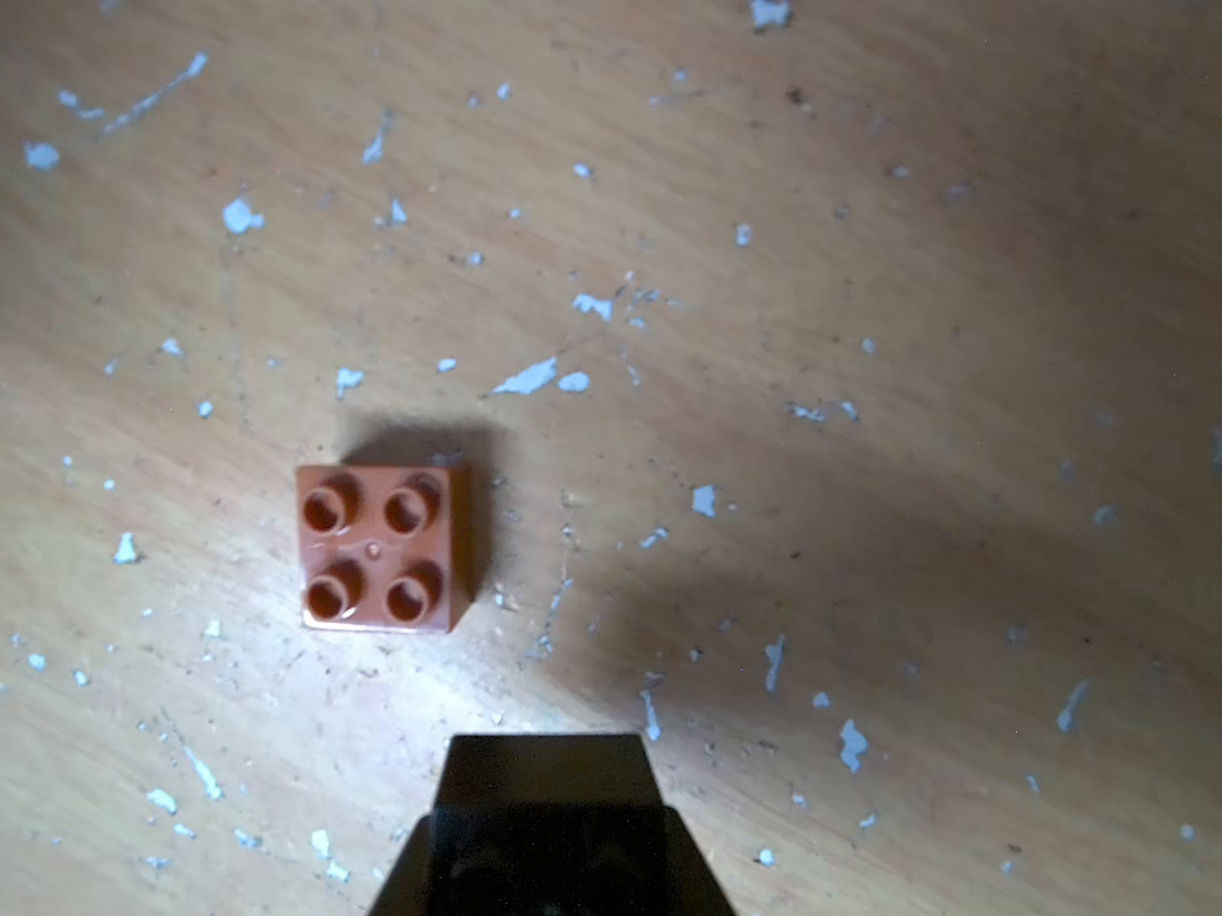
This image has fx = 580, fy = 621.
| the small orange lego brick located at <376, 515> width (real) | 3 cm |
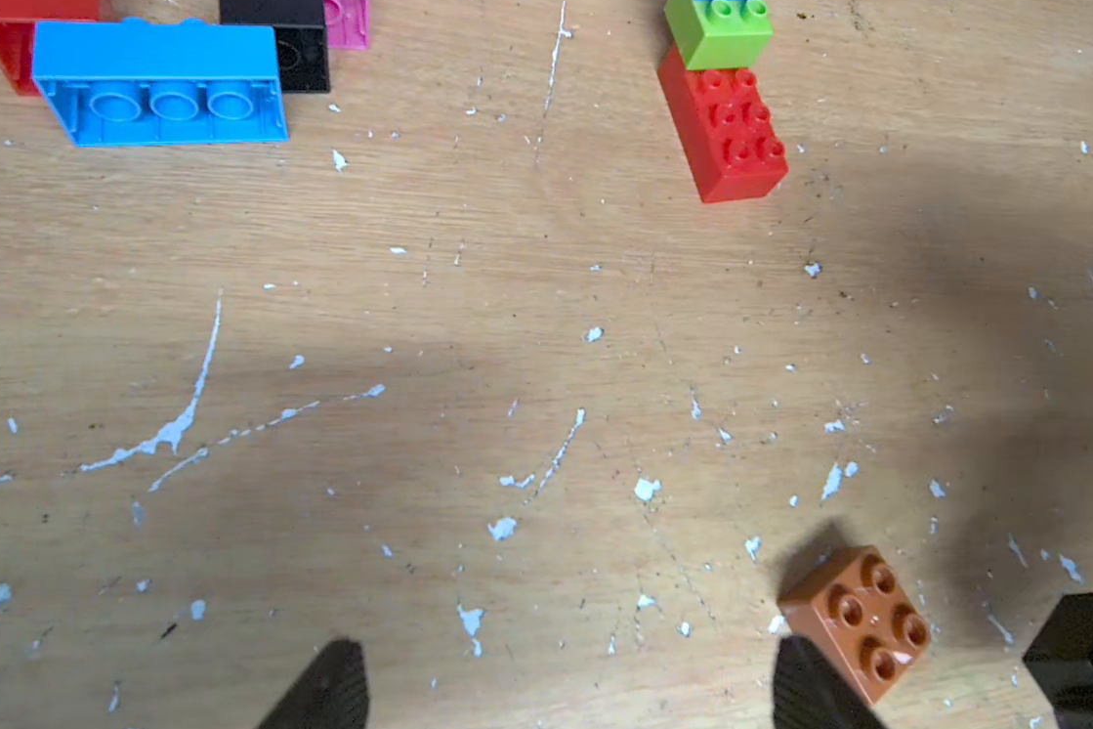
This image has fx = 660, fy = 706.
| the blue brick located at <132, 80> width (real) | 4 cm |
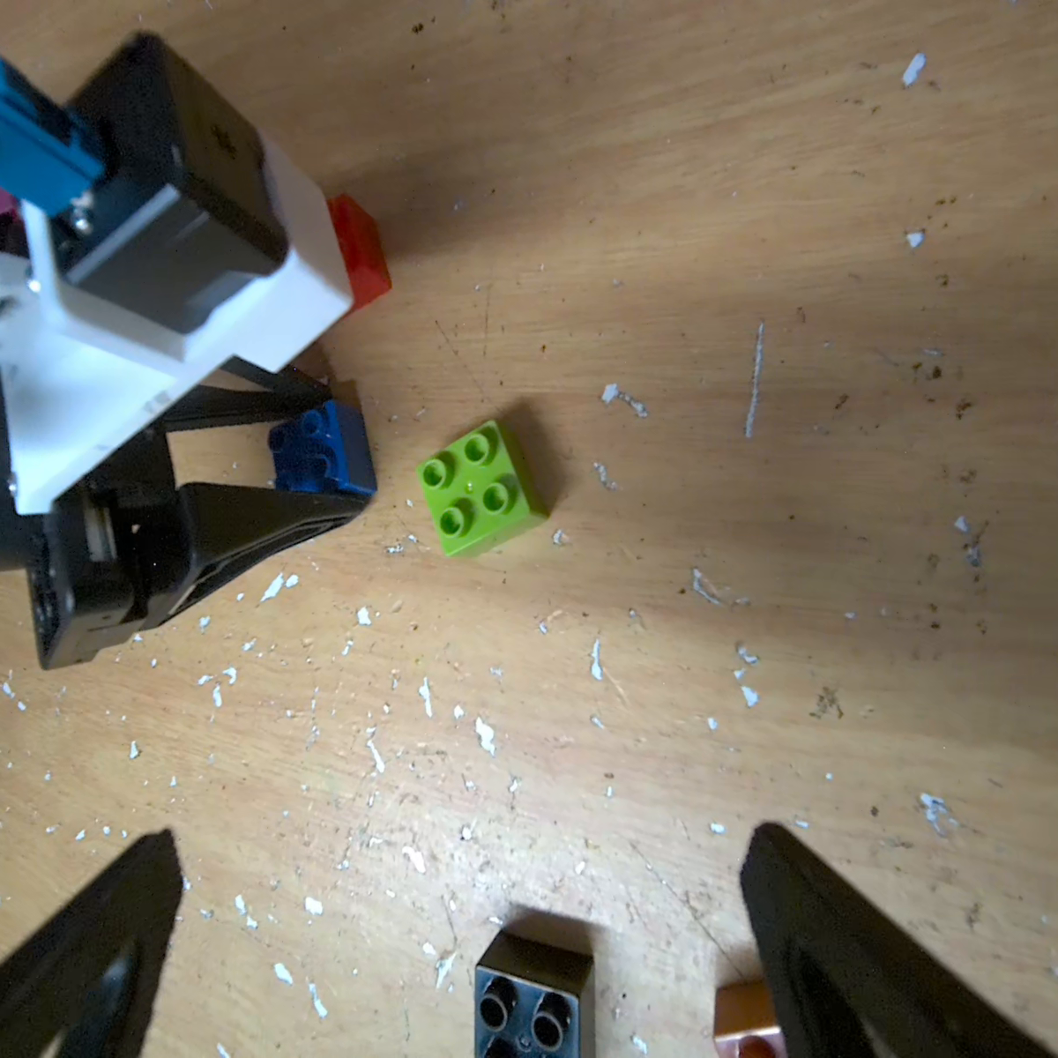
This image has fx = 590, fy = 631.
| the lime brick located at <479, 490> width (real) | 3 cm |
